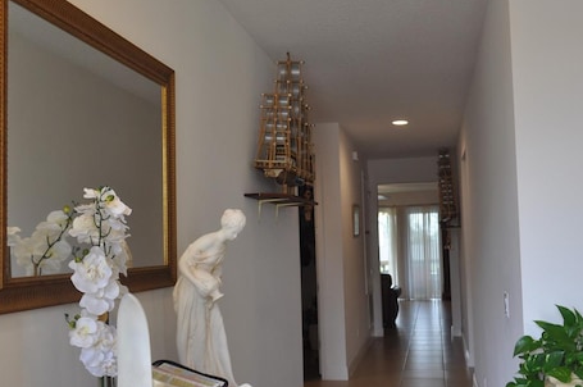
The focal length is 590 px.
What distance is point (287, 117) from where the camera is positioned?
11.4 feet

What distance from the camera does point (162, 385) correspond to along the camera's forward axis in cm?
163

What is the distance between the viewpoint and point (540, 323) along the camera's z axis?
6.48 feet

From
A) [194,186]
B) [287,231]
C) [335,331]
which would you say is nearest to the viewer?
[194,186]

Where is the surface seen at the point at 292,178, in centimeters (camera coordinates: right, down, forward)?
(1, -9, 359)

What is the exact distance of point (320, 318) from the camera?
6.07m

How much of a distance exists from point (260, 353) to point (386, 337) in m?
5.63

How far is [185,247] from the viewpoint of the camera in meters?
2.43

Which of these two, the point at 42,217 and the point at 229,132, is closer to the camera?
the point at 42,217

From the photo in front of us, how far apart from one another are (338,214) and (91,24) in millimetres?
4501

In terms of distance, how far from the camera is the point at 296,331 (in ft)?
13.8

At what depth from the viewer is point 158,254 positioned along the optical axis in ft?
7.17

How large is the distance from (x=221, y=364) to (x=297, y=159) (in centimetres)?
181

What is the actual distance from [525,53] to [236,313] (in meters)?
1.78

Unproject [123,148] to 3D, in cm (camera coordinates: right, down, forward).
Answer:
(-56, -15, 200)

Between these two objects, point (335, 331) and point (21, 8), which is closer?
point (21, 8)

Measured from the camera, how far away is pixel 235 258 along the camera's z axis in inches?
119

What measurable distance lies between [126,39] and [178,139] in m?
0.49

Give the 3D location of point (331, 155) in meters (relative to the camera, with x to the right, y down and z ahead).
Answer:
(0.41, -0.39, 6.14)

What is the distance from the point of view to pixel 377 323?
874cm

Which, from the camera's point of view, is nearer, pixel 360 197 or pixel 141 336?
pixel 141 336

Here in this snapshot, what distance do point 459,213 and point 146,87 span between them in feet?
19.2

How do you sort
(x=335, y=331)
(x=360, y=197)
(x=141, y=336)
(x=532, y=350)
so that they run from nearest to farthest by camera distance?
(x=141, y=336)
(x=532, y=350)
(x=335, y=331)
(x=360, y=197)
